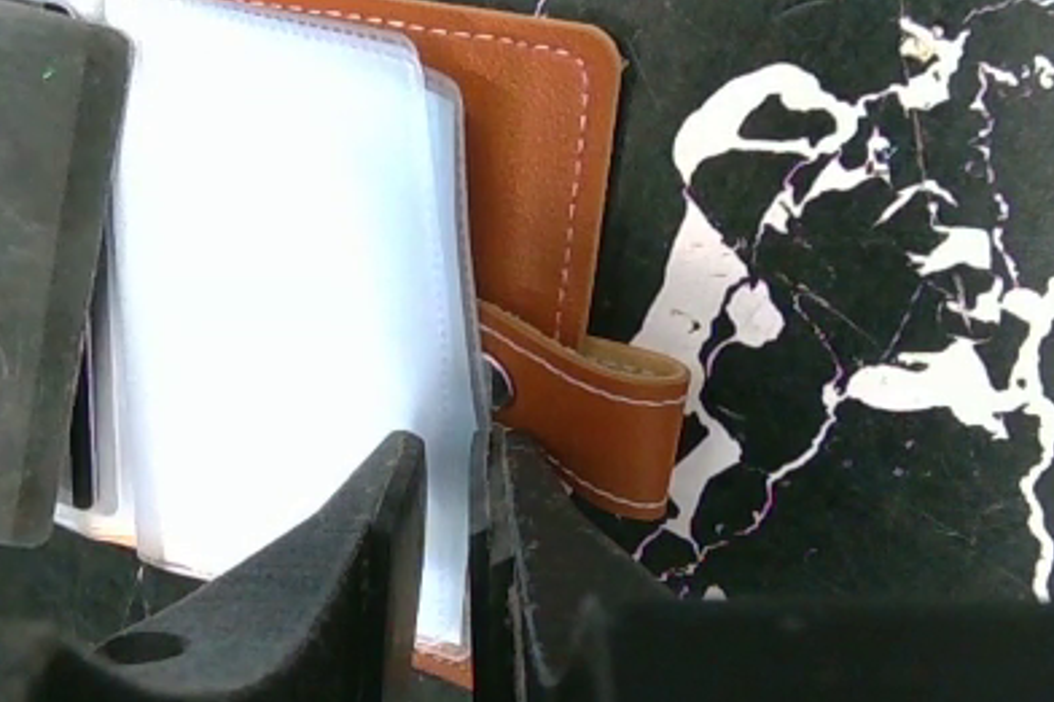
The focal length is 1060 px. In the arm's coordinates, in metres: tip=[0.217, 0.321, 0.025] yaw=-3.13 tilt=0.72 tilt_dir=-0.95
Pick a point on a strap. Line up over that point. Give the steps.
Strap: at (600, 407)
Spot straight below the gripper: (457, 441)
Error right in the image ≈ 0.022 m
Error up in the image ≈ 0.010 m
Image right, in the arm's axes = (cos(yaw), sin(yaw)) = (cos(-3.13), sin(-3.13)) = (-1.000, -0.012)
Image up, in the arm's axes = (-sin(yaw), cos(yaw)) = (0.012, -1.000)
Move = error right * image right + error up * image up = 0.022 * (-1.000, -0.012) + 0.010 * (0.012, -1.000) = (-0.022, -0.010) m
Target = tip + move = (0.217, 0.321) + (-0.022, -0.010) = (0.195, 0.311) m
Distance to move = sqrt((-0.022)^2 + (-0.010)^2) = 0.024 m
Lined up already (within 0.02 m)? 0.024 >= 0.02, so no
